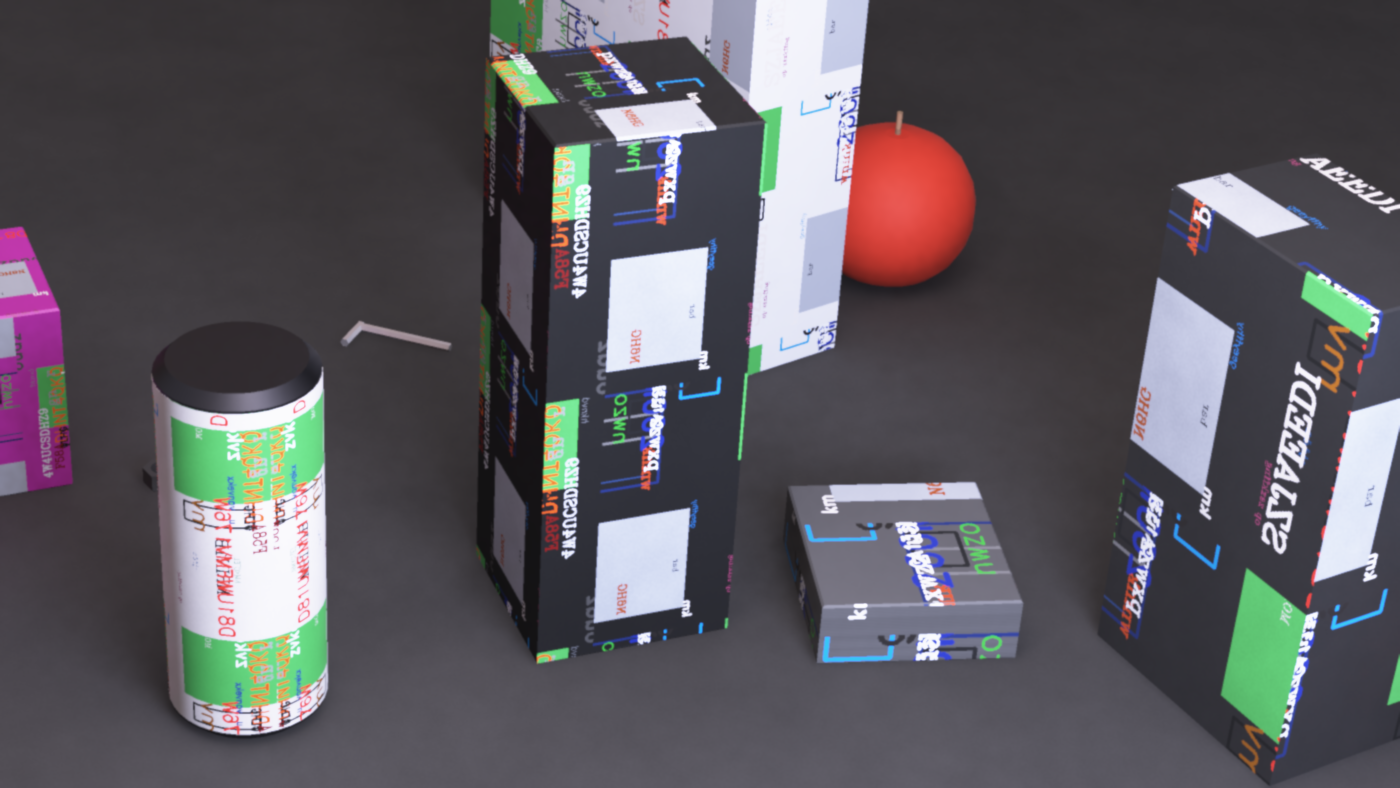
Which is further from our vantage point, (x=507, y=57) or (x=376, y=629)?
(x=376, y=629)

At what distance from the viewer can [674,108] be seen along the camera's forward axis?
0.85 meters

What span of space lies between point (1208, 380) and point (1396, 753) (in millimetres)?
152

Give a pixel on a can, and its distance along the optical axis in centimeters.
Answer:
[242, 526], 83.1 centimeters

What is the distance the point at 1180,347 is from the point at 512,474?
9.14 inches

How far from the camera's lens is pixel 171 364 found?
0.82 m

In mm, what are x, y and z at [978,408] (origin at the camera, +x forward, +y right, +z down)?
(1091, 115, 6)

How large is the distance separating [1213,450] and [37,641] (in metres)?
0.41

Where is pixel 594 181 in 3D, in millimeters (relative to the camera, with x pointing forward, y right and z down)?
(832, -33, -67)

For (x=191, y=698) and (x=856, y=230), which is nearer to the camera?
(x=191, y=698)

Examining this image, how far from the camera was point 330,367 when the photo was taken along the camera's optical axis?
1088 millimetres

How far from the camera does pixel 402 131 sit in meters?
1.28

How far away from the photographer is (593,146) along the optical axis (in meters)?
0.82

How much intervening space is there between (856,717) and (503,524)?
0.14 meters

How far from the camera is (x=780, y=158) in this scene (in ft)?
3.46

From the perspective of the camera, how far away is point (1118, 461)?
3.483 feet

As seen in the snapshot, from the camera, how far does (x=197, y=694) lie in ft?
2.85

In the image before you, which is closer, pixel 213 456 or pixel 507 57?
pixel 213 456
